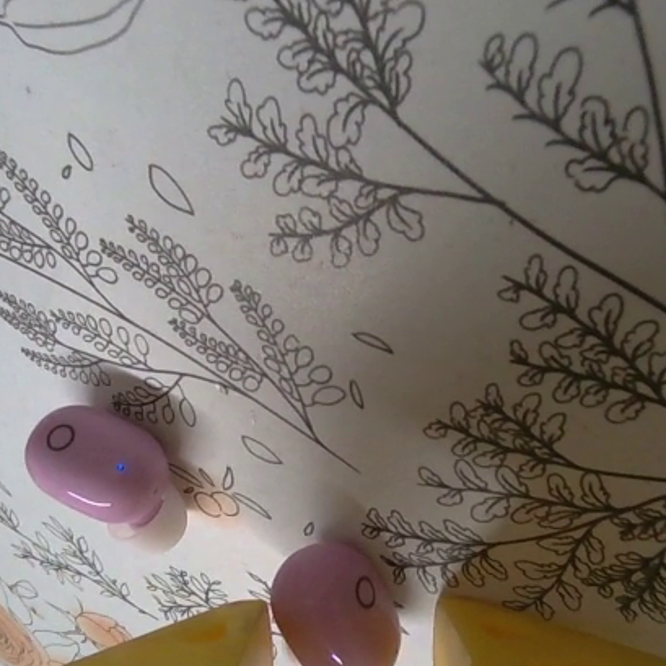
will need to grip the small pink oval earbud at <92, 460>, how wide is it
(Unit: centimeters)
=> 1.4 cm, roughly.
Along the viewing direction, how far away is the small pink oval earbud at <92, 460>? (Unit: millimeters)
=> It's about 90 mm away.
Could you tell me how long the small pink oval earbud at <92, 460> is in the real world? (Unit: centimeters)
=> I make the small pink oval earbud at <92, 460> about 2.7 cm.
